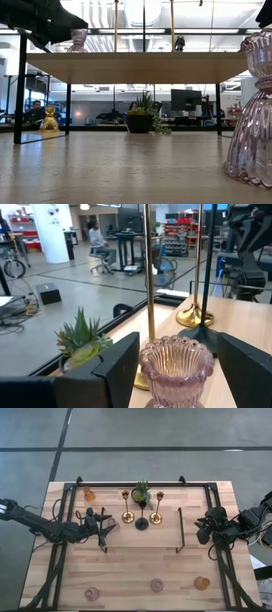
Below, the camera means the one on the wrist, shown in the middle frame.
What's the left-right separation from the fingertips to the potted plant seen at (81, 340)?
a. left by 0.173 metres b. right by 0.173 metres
a
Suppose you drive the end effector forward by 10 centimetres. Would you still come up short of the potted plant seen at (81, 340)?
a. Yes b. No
a
